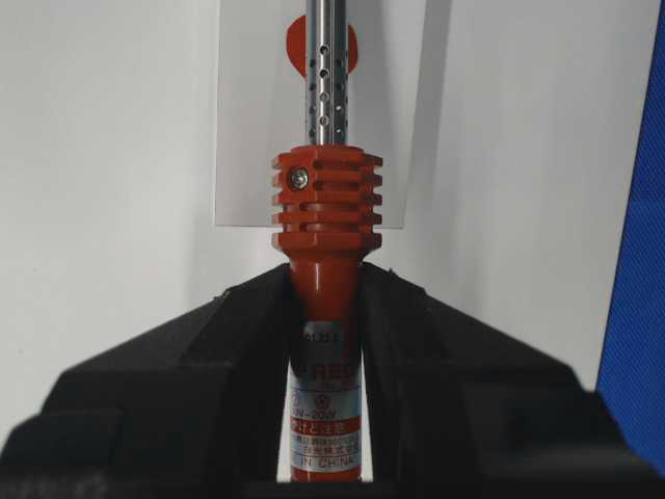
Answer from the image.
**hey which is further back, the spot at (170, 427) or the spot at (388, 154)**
spot at (388, 154)

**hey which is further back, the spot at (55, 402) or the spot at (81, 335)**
spot at (81, 335)

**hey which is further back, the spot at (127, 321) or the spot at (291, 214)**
spot at (127, 321)

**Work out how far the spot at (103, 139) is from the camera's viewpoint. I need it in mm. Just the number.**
190

